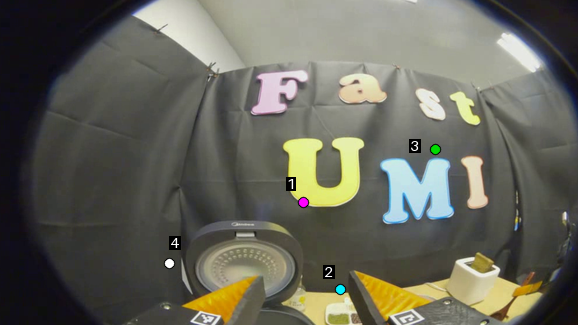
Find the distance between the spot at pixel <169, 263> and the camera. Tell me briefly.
That's 63.1 cm.
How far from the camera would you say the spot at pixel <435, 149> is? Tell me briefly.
71.6 cm or so.
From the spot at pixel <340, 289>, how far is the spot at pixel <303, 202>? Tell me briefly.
About 49.2 cm apart.
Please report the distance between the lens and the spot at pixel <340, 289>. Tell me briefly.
The depth is 61.9 cm.
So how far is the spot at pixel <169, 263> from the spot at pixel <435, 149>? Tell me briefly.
Looks like 146.6 cm.
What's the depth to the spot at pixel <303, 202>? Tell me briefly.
Looks like 75.1 cm.
